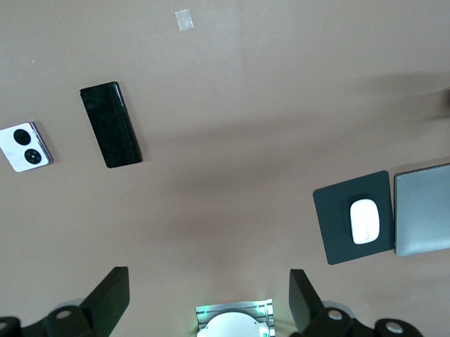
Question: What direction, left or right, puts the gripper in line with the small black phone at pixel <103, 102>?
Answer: left

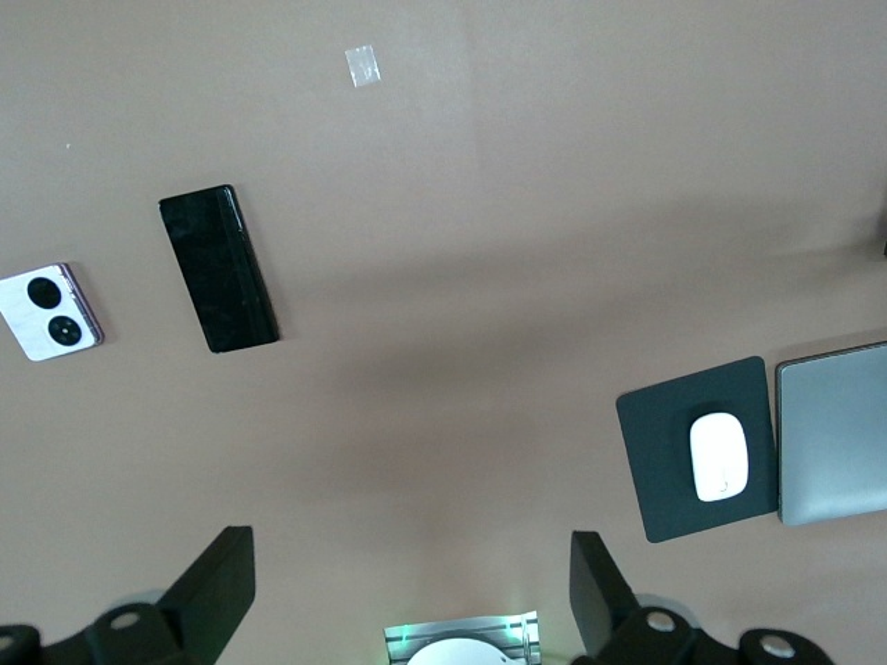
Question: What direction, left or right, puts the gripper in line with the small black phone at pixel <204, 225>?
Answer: left

